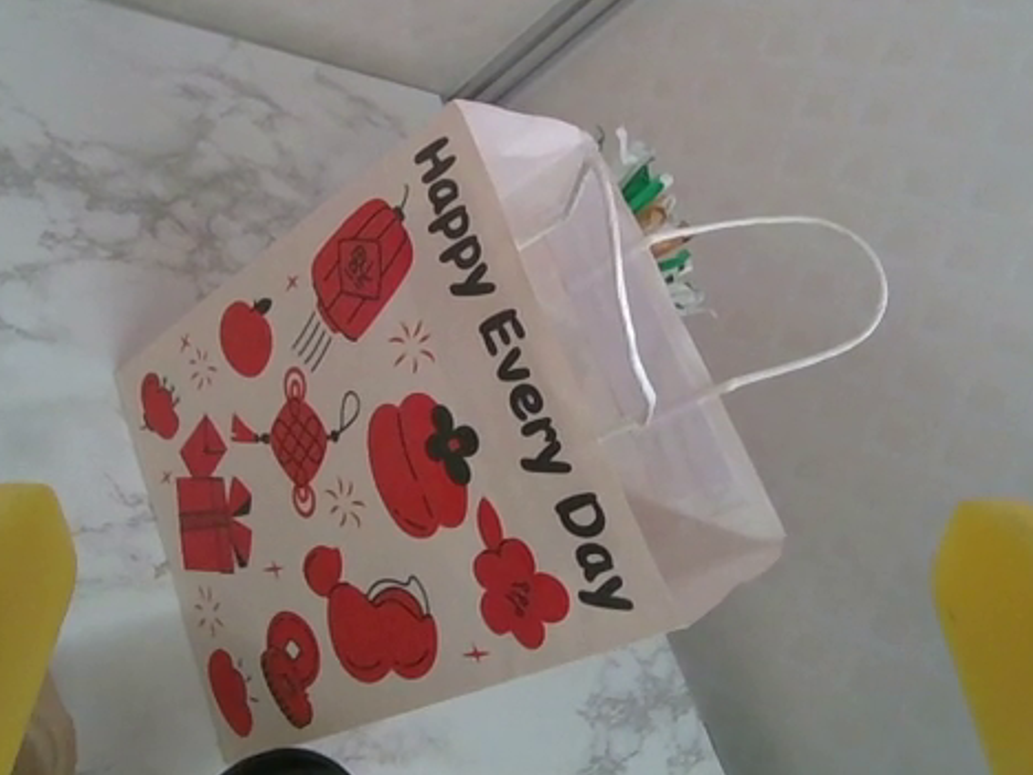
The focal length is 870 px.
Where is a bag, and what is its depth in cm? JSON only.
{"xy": [446, 464], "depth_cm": 33.6}
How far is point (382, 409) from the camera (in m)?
0.354
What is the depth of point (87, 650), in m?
0.395
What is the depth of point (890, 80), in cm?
69.5
